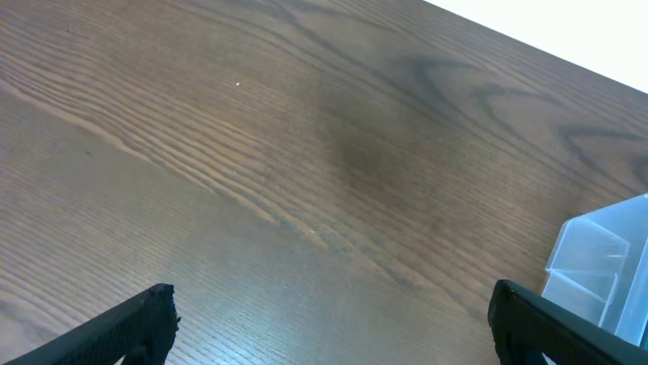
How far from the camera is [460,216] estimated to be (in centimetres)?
37.1

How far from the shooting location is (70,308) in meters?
0.324

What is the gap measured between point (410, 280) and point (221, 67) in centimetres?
33.2

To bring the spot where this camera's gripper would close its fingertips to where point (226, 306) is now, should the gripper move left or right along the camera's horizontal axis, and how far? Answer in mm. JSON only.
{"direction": "left", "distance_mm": 101}

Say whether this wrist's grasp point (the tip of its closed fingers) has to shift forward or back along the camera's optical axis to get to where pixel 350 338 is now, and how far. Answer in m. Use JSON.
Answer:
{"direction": "forward", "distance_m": 0.238}

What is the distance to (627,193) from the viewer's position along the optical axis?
0.390 metres

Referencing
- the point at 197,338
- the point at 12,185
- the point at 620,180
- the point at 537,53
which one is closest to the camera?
the point at 197,338

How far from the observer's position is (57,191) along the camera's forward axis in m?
0.352

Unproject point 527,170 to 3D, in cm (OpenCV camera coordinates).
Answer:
(24.0, -1.5, 39.0)

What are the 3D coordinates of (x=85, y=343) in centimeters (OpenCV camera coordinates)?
(-4.6, 3.1, 6.2)

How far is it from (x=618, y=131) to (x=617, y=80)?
0.240 feet

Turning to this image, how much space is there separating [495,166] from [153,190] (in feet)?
1.288

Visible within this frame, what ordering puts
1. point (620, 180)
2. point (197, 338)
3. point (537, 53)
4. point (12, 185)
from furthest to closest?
point (537, 53)
point (620, 180)
point (12, 185)
point (197, 338)

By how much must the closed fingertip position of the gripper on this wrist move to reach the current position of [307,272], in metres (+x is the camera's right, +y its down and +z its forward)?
(-0.019, 0.060, 0.251)

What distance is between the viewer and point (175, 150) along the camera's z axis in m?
0.371

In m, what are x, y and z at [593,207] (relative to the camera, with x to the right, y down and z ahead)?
(0.316, 0.028, 0.384)

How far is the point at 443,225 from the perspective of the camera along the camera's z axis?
1.205 feet

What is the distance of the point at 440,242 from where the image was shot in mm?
363

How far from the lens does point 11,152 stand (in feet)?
1.180

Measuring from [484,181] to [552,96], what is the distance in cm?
15.5

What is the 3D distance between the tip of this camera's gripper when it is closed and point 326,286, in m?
0.260

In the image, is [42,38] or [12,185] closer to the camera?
[12,185]

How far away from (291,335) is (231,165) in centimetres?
19.1

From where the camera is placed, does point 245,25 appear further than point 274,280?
Yes

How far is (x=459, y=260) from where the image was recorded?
1.178 ft

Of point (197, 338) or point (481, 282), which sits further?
point (481, 282)

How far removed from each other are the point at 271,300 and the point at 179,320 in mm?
93
